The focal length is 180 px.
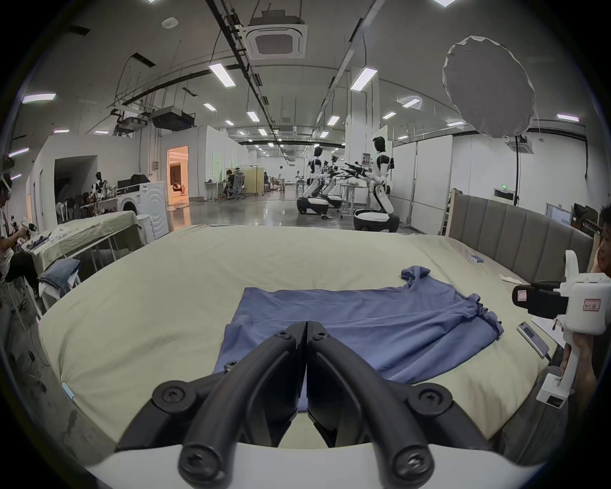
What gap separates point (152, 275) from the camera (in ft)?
1.50

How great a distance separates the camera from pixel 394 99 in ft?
17.87

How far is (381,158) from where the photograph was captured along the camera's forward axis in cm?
225.4

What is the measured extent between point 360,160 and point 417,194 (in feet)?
10.63

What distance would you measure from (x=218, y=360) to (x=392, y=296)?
43.1 cm

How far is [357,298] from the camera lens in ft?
1.41

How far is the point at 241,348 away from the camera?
270 mm

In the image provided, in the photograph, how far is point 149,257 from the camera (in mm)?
580

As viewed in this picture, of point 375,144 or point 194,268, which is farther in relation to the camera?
point 375,144

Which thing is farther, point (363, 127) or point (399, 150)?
point (363, 127)

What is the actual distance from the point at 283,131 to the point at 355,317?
29.301ft

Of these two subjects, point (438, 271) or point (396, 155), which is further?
point (396, 155)

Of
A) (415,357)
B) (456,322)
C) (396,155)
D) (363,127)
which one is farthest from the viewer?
(363,127)

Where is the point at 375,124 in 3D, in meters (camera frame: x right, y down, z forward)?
(2.422, -4.223, 5.126)

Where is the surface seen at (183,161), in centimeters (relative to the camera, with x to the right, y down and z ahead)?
(-508.2, -349.3, 587.9)

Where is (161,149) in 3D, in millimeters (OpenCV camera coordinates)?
(-6077, -4051, 5297)

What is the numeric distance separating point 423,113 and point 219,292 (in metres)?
10.14

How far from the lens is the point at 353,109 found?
16.366 feet

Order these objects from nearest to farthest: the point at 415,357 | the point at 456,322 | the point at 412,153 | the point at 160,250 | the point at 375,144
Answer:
the point at 415,357, the point at 456,322, the point at 160,250, the point at 375,144, the point at 412,153

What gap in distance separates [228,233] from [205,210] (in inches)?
172.19

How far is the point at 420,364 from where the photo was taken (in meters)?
0.23

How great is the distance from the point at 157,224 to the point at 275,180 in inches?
237.82

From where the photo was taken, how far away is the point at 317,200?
3952 mm
